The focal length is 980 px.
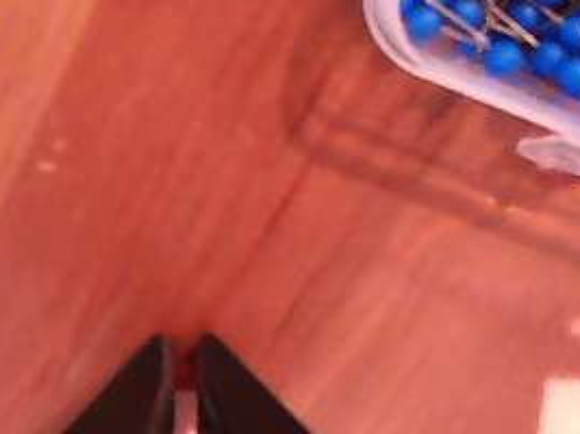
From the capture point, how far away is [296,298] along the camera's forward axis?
130mm

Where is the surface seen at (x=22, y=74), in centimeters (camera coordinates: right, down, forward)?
(-3.2, -1.7, 11.4)

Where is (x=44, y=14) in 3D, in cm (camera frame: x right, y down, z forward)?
(-2.9, -2.4, 11.2)

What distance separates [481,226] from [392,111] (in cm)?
1.9

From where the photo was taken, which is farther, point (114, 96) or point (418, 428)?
point (418, 428)

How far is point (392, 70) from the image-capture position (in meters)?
0.119

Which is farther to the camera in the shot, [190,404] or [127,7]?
[190,404]

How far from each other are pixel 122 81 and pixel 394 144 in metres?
0.034

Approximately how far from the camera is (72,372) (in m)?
0.131

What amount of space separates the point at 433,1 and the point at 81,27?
4.0 cm

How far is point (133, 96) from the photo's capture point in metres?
0.117

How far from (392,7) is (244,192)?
0.035m

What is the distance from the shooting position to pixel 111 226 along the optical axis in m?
0.123

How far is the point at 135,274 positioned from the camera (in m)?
0.126

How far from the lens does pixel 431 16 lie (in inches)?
4.31

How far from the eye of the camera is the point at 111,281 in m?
0.126

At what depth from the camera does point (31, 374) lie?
130mm

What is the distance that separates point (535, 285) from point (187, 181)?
47mm

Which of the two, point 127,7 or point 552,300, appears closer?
point 127,7

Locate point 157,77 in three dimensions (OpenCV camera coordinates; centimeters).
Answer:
(-1.6, -1.7, 11.6)
